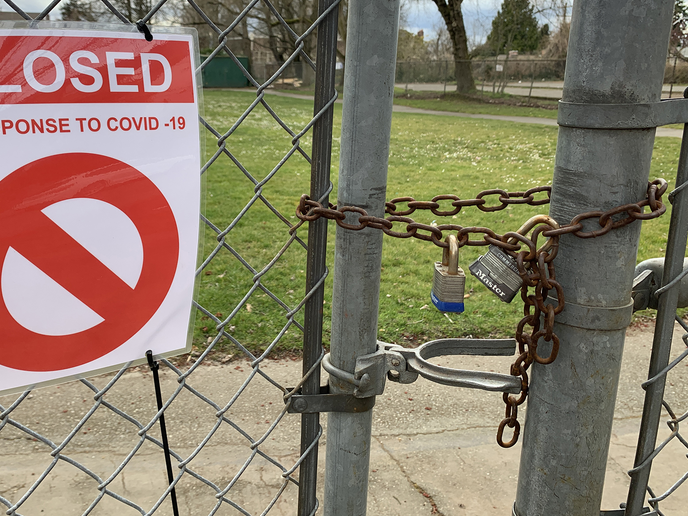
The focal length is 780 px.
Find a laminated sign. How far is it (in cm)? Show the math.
Location: (48, 203)
Opposite edges: (27, 388), (67, 26)
Span in pixels = √((67 − 27)² + (388 − 26)²) = 364 px
True span ≈ 28.6 cm
Distance = focal length × true span ÷ span in pixels = 780 × 28.6 ÷ 364 = 61.3 cm
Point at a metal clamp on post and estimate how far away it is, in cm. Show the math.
Location: (421, 366)
Opposite edges: (323, 368), (514, 354)
Span in pixels = √((514 − 323)² + (368 − 354)²) = 192 px
True span ≈ 16.9 cm
Distance = focal length × true span ÷ span in pixels = 780 × 16.9 ÷ 192 = 68.7 cm
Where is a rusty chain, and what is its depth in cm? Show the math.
Location: (508, 243)
Opposite edges: (301, 200), (658, 216)
Span in pixels = √((658 − 301)² + (216 − 200)²) = 357 px
True span ≈ 29.4 cm
Distance = focal length × true span ÷ span in pixels = 780 × 29.4 ÷ 357 = 64.2 cm
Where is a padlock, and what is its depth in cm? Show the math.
Location: (505, 264)
Opposite edges: (486, 286), (546, 215)
Span in pixels = √((546 − 486)² + (286 − 215)²) = 93 px
True span ≈ 7.7 cm
Distance = focal length × true span ÷ span in pixels = 780 × 7.7 ÷ 93 = 64.6 cm
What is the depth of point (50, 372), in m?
0.651
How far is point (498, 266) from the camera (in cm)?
65.0
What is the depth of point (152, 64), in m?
0.634
